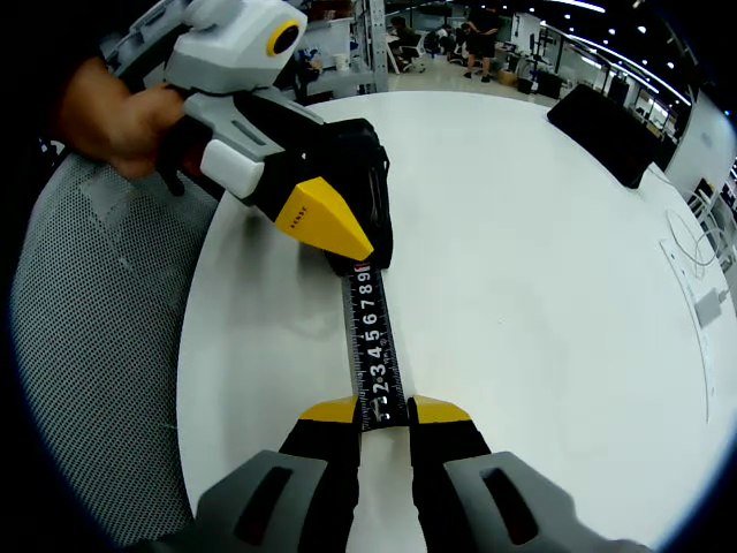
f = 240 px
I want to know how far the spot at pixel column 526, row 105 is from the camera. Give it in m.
0.374 metres
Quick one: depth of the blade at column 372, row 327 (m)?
0.136 metres
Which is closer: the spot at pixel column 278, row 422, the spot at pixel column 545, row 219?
the spot at pixel column 278, row 422
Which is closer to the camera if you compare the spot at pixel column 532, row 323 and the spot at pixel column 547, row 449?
the spot at pixel column 547, row 449
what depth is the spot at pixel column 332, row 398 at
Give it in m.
0.128 metres
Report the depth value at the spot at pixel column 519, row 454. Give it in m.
0.099 metres
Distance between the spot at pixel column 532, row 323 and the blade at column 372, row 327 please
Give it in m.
0.107 metres
